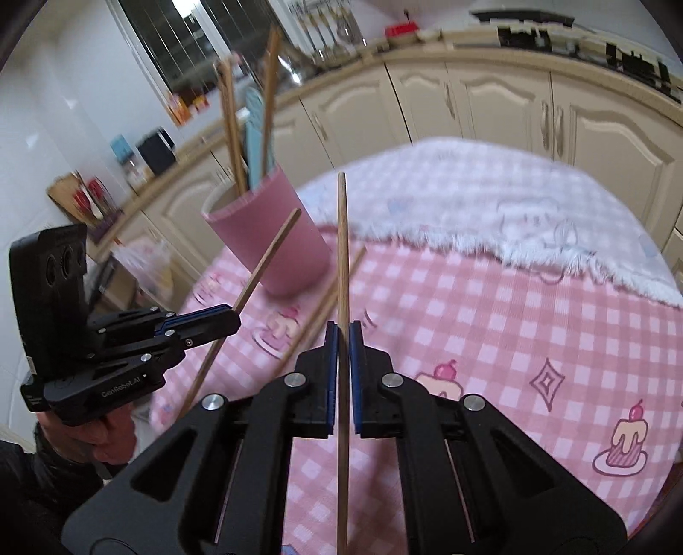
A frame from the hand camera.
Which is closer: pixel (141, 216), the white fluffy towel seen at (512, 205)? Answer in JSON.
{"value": "white fluffy towel seen at (512, 205)"}

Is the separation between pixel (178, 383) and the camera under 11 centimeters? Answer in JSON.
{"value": false}

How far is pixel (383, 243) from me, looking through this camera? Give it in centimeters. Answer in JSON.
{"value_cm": 25.0}

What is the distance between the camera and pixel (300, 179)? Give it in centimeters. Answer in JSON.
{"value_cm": 115.0}

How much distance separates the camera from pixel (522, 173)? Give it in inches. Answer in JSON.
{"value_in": 9.2}

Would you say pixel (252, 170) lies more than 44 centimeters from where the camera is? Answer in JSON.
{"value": false}

